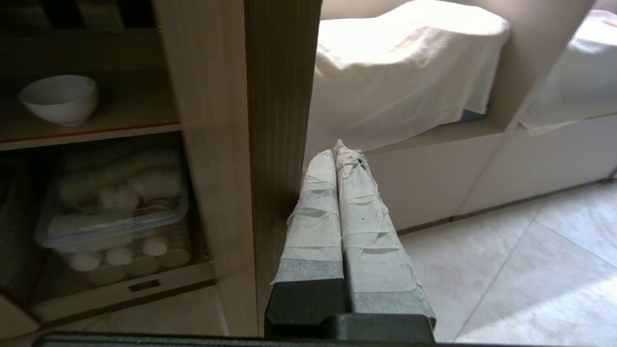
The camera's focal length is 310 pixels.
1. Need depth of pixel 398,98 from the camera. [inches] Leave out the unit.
28.7
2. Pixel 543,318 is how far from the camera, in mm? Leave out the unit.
884
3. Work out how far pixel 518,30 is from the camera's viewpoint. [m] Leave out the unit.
0.731
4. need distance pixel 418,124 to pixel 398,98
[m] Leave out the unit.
0.111
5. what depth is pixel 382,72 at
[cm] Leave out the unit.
67.0
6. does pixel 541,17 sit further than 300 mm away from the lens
Yes
